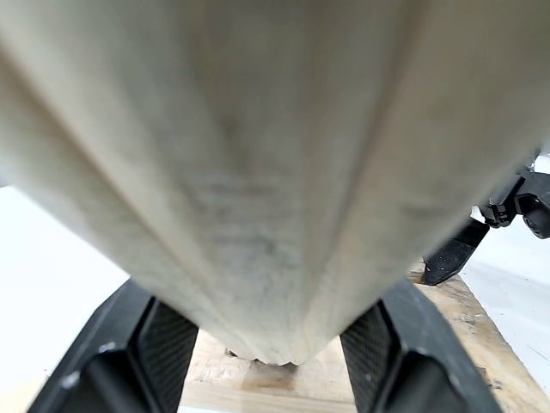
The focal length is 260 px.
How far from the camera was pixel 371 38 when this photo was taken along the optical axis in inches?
1.22

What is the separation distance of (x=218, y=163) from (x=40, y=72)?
25mm

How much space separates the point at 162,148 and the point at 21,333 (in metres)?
0.21

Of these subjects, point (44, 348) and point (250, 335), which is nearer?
point (250, 335)

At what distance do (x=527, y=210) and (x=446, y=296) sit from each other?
0.10m

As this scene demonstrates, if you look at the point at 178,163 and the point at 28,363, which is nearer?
the point at 178,163

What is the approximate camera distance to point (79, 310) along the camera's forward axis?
185 millimetres

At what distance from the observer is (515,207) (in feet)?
0.66

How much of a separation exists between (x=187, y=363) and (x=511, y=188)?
249 millimetres

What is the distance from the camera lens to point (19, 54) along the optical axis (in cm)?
3.2

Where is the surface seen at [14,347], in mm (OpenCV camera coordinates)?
(-161, 79, 157)

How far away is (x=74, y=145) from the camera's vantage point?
0.04 m

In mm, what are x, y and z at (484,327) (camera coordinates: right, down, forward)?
(161, 82, 200)

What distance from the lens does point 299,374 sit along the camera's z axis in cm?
11.8

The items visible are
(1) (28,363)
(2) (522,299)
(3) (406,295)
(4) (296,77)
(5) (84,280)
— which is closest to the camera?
(4) (296,77)

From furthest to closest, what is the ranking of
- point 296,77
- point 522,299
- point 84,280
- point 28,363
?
point 522,299, point 84,280, point 28,363, point 296,77

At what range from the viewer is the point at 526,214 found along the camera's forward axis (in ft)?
0.65

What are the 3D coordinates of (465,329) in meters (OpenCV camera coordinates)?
(0.141, 0.081, 0.193)

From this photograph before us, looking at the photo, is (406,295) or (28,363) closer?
(406,295)

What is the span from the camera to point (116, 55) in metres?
0.03

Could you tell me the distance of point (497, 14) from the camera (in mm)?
29

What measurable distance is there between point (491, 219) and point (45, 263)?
14.53 inches
